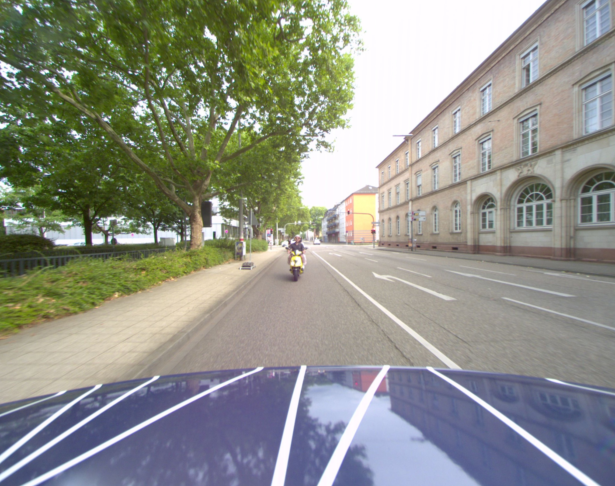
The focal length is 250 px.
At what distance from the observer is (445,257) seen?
18.5 metres

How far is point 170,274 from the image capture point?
8.75 metres

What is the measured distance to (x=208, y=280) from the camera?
30.8ft

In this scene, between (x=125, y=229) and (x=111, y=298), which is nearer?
(x=111, y=298)

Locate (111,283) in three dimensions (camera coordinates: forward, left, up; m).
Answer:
(5.85, 4.73, -0.98)

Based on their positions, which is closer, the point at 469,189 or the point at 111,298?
the point at 111,298

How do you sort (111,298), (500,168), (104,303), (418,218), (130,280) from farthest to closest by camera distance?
(418,218)
(500,168)
(130,280)
(111,298)
(104,303)

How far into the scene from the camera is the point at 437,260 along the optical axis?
1624 centimetres

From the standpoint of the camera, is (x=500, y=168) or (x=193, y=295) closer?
(x=193, y=295)

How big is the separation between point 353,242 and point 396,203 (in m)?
25.7

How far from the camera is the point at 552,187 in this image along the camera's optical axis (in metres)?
13.2

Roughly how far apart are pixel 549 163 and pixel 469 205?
245 inches

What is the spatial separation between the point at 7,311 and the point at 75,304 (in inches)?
36.4

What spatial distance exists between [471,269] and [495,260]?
503cm

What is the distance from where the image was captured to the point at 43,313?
13.8 feet

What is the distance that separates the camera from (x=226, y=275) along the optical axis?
10546 millimetres

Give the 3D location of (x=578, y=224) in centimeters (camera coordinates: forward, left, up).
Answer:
(1246, -1353, 91)

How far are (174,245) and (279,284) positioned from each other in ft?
65.8

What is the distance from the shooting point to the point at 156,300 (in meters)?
6.26

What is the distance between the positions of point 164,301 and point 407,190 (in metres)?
31.5

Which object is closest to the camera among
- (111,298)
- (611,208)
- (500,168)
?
(111,298)

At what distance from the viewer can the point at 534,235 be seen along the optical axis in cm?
1468

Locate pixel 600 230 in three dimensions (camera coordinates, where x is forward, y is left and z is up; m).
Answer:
(11.46, -13.46, 0.55)
